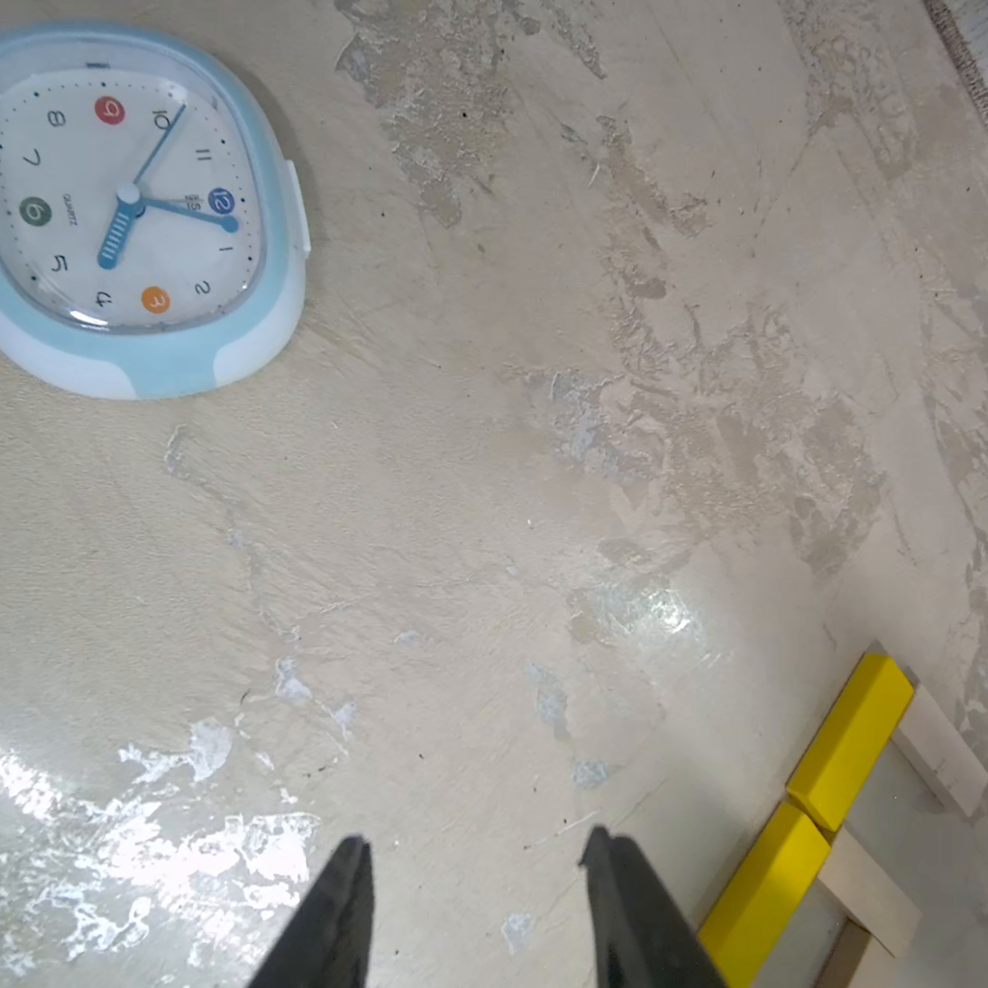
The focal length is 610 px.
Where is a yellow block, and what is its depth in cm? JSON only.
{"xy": [746, 921], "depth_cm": 30.4}
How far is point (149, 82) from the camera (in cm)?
18.9
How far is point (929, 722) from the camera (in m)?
0.354
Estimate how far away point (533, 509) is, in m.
0.271
